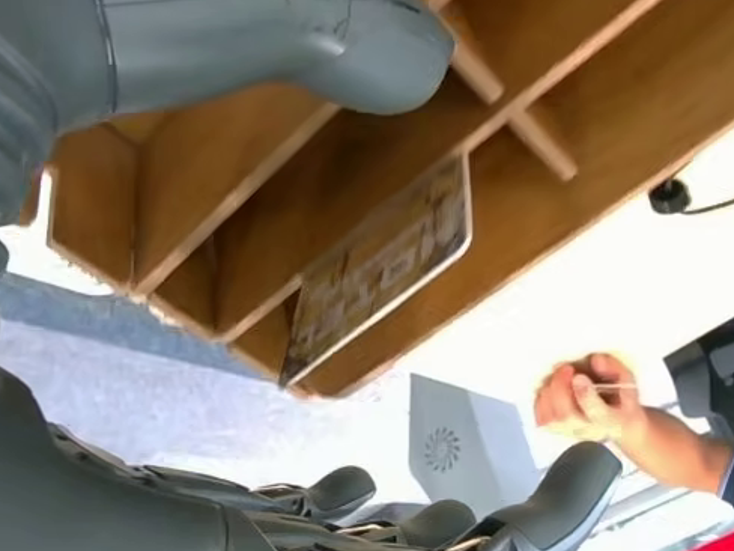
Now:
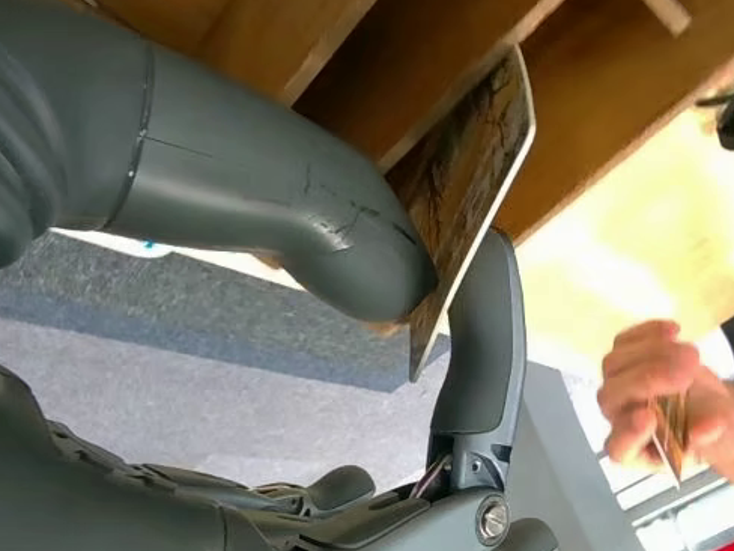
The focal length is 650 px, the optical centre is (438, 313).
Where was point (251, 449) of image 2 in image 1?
[201, 450]
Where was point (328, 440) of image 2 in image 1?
[277, 445]
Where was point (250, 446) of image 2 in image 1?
[200, 446]
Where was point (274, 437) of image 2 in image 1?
[225, 437]
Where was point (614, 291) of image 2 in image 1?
[553, 330]
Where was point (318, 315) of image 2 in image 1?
hidden
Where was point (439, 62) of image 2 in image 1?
[366, 182]
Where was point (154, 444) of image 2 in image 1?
[100, 441]
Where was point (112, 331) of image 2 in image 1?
[62, 326]
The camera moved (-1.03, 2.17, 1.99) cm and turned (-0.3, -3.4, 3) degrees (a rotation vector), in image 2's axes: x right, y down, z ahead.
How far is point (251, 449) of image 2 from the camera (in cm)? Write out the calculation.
Match in image 1: (201, 450)
Lens distortion: small
With the camera's turn undone = (201, 450) rotated by (0.3, 3.4, -3) degrees = (251, 455)
Disparity in y = 455 - 449 = 6 px, too small to triangulate
Depth ≈ 227.7 cm
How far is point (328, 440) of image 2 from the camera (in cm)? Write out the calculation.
Match in image 1: (277, 445)
Lens distortion: small
With the camera's turn undone = (277, 445) rotated by (0.3, 3.4, -3) degrees = (324, 447)
Disparity in y = 447 - 440 = 7 px, too small to triangulate
Depth ≈ 240.5 cm
